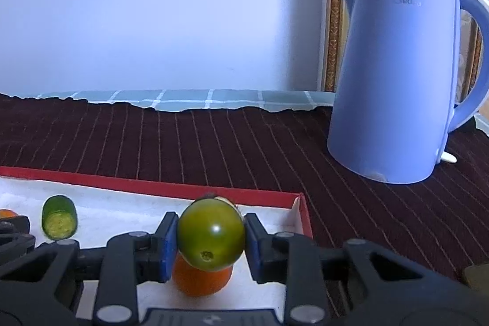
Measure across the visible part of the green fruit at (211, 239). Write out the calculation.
Physical size ≈ 3.0 cm
Endpoints: (211, 198), (211, 271)
Size in the image = 271 - 198 = 73 px
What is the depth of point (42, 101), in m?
0.56
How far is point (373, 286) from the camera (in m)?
0.06
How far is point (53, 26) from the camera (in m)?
0.83
